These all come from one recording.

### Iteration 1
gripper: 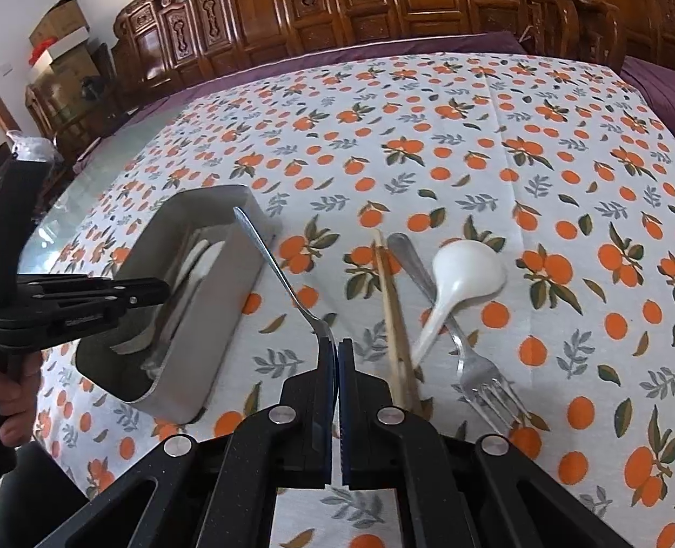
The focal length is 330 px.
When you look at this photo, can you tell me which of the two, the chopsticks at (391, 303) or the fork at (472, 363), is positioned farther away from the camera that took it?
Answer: the chopsticks
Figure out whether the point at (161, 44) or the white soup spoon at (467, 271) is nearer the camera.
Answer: the white soup spoon at (467, 271)

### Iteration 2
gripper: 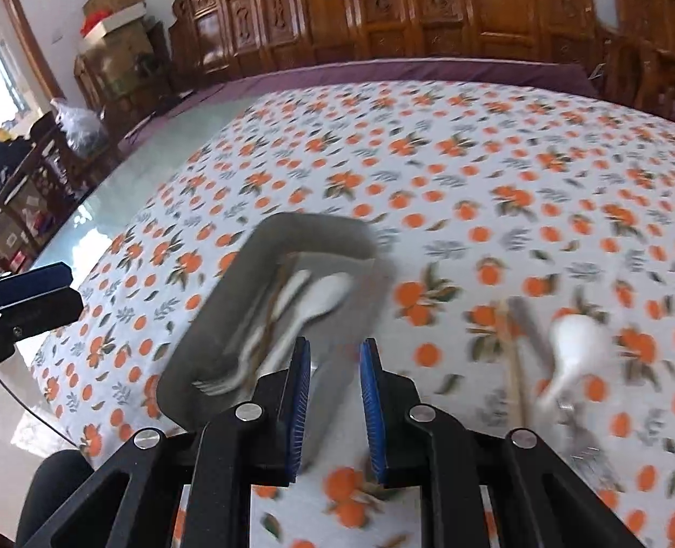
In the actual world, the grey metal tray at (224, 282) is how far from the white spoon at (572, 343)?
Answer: 0.288 metres
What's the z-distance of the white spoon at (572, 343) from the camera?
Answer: 0.198 metres
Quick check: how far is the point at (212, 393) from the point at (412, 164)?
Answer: 0.349 metres

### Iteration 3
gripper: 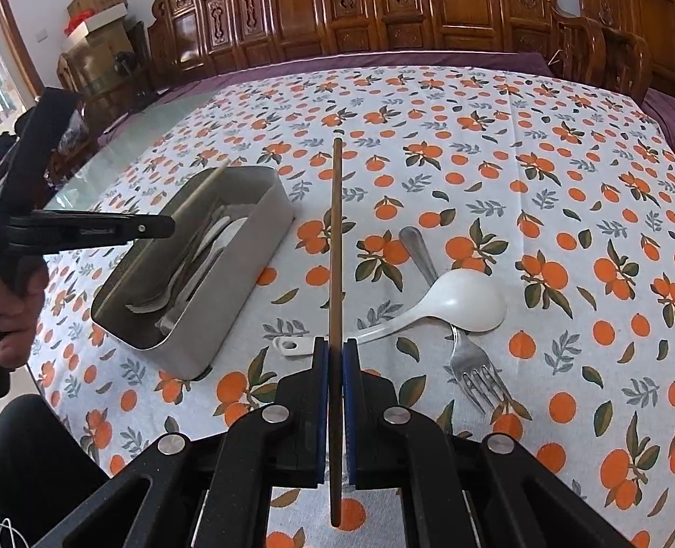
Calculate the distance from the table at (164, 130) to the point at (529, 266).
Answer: 0.797 metres
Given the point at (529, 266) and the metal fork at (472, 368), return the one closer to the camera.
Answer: the metal fork at (472, 368)
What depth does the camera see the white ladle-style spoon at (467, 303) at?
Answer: 0.217 metres
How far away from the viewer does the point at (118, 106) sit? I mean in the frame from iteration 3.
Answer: 1.433 metres
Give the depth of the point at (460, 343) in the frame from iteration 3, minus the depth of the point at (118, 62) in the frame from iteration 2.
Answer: -1.094 metres
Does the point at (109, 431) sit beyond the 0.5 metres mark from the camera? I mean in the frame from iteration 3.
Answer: no
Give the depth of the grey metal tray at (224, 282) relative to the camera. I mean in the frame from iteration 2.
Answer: 0.279 metres
